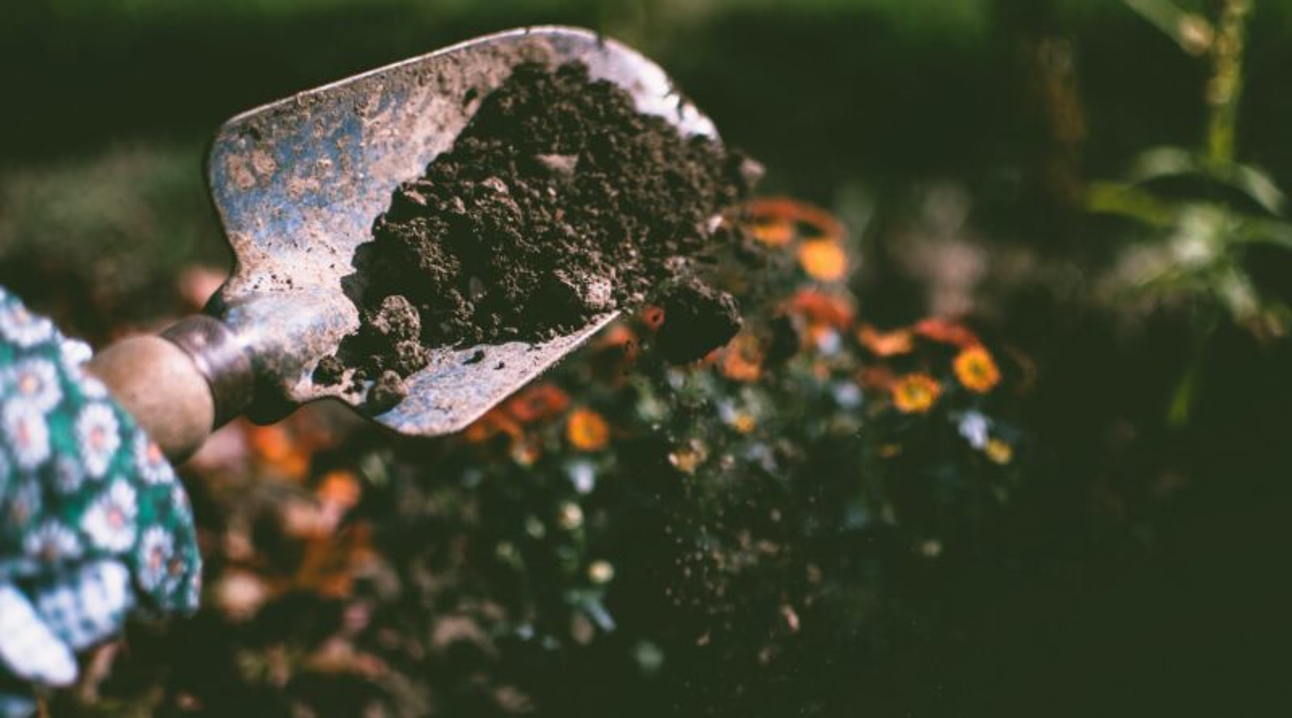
How long would the orange flower at (790, 220) be if I held it up to a ruler? [meters] 0.038m
Camera-to-garden shovel at (318, 231) range? [meters] 0.505m
Can you measure the orange flower at (790, 220) to the garden shovel at (318, 231)? [meters] 0.194m
Is it the orange flower at (790, 220) or the metal ferrule at (217, 362) that's closer to the camera? the metal ferrule
